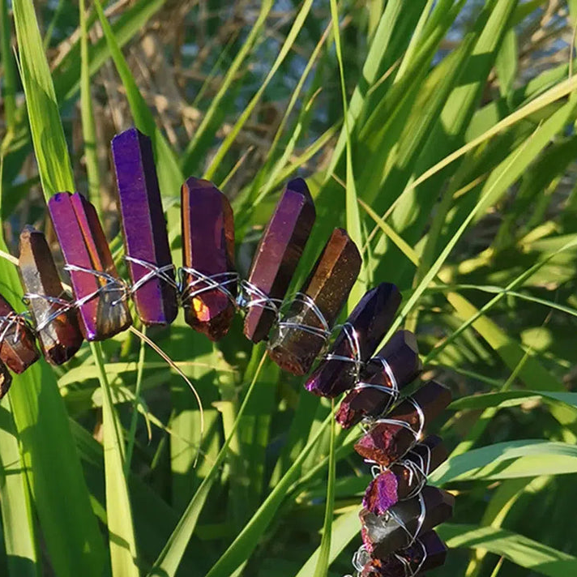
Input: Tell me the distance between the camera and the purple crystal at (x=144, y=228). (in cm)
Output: ~42.8 centimeters.
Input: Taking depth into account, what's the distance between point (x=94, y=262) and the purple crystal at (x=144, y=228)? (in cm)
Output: ~1.8 centimeters.
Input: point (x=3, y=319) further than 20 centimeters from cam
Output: Yep.
